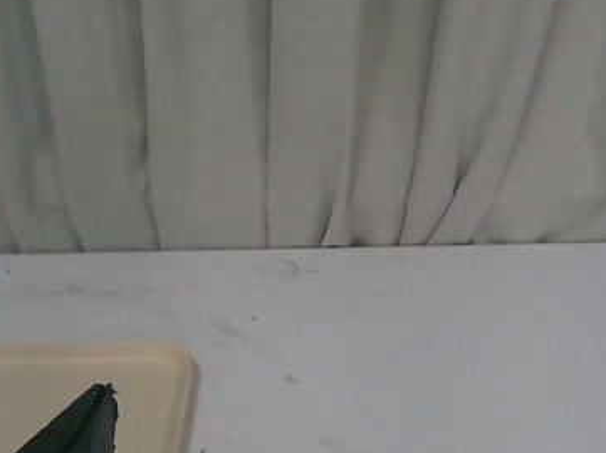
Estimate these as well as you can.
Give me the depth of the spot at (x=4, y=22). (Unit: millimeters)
~502 mm

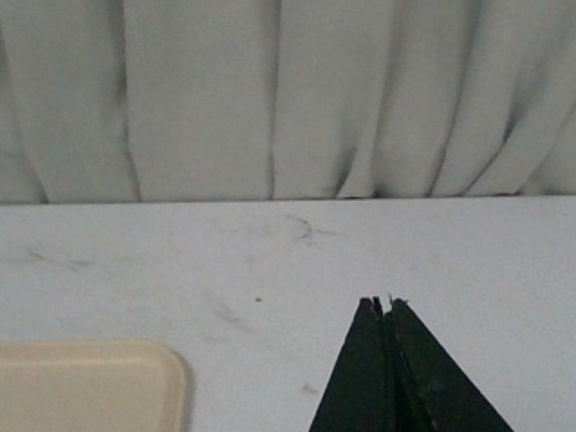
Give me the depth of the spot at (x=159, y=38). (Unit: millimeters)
~455 mm

